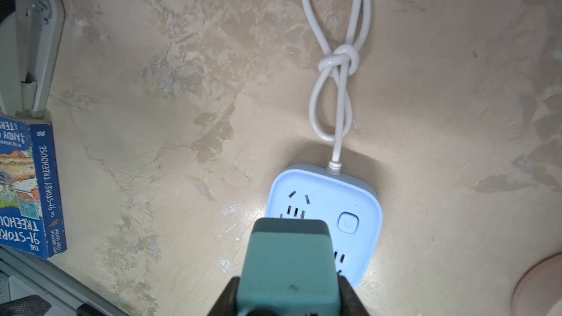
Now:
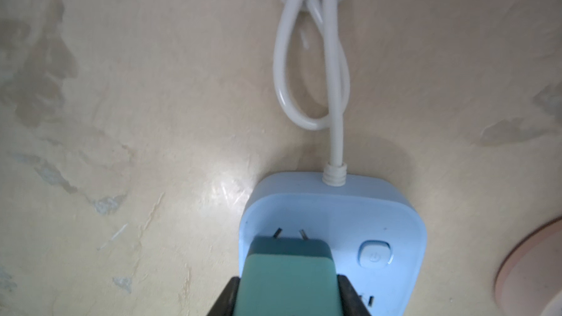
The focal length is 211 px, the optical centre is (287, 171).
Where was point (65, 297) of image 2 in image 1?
[186, 270]
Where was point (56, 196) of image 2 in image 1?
[201, 202]
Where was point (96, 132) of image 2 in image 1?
[233, 167]
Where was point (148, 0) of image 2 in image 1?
[275, 106]
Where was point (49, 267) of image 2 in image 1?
[183, 247]
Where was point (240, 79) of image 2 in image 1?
[317, 144]
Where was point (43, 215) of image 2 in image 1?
[191, 213]
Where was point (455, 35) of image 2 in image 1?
[449, 124]
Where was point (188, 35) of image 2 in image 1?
[292, 121]
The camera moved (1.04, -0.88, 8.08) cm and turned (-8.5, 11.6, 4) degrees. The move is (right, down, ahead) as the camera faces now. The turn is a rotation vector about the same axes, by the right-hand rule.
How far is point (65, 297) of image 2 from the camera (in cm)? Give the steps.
Same point in image 1: (186, 270)
Lens distortion: small, but non-square pixels can throw off triangulation
Estimated depth: about 18.0 cm
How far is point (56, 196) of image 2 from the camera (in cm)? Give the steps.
Same point in image 1: (201, 202)
Lens distortion: small
Without the rotation = (201, 202) rotated by (8.5, -11.6, -4) degrees = (149, 180)
Shift in x = 149 - 56 = 93 px
Pixels from centre = 149 - 287 = -138 px
Depth = (focal length * move right - pixels from centre * move ahead) / shift = (211 * 1.04 - (-138) * 8.08) / 93 = (219.44 - (-1115.04)) / 93 = 1334.48 / 93 = 14.3 cm
